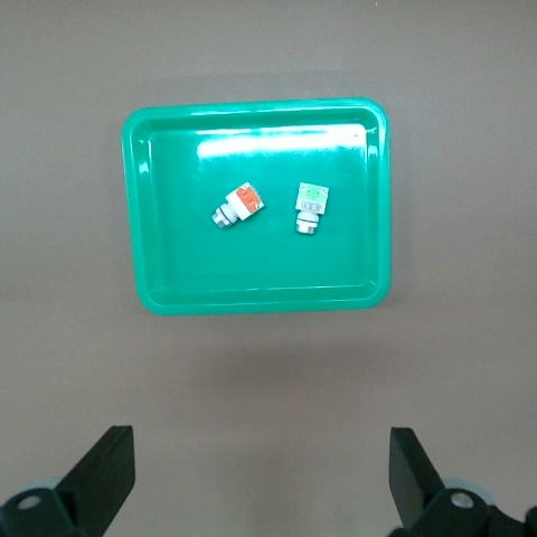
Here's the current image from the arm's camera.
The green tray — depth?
58.5 centimetres.
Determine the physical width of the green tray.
33.0 centimetres.
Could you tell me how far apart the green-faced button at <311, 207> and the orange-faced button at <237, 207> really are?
9.2 centimetres.
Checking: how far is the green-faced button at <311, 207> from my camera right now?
54.3 centimetres.
